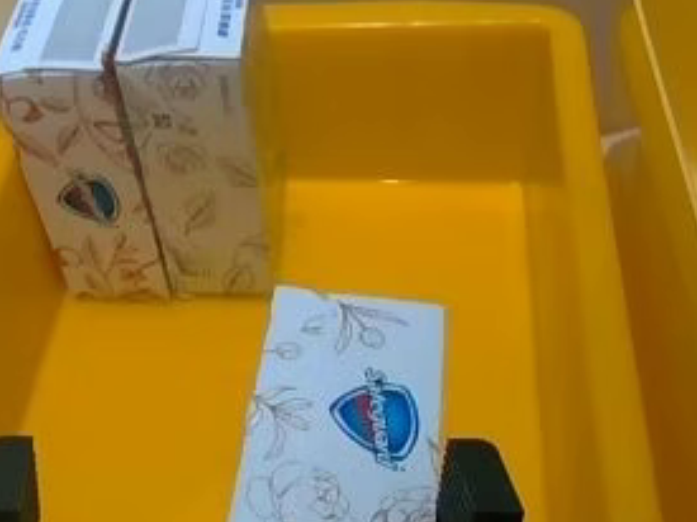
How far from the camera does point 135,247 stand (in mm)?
316

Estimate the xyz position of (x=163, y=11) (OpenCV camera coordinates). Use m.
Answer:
(-0.052, -0.071, 0.278)

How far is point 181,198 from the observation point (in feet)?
0.988

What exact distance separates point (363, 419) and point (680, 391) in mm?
69

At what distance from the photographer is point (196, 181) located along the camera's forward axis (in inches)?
11.64

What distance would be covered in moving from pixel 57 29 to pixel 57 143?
0.108 feet

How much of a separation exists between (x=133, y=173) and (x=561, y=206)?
12.2 centimetres

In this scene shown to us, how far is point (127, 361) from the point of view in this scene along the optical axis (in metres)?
0.321

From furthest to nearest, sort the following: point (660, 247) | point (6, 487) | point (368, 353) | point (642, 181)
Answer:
point (642, 181)
point (660, 247)
point (368, 353)
point (6, 487)

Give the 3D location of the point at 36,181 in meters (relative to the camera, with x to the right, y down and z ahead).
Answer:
(-0.095, -0.025, 0.295)

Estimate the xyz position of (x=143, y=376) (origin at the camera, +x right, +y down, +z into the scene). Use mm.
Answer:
(-67, 37, 317)

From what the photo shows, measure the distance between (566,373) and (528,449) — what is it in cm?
3.8

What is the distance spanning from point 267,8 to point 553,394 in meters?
0.157

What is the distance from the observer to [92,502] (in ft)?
0.943

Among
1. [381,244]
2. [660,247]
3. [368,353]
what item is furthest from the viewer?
[381,244]

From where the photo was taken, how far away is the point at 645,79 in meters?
0.244

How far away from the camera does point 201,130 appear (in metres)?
0.281

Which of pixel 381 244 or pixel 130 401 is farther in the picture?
pixel 381 244

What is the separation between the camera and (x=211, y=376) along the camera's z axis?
0.317m

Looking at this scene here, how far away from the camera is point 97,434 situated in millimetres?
303

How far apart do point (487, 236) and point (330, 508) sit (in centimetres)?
19.8

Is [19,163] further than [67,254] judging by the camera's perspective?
No

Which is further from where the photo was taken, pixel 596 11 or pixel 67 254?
pixel 596 11
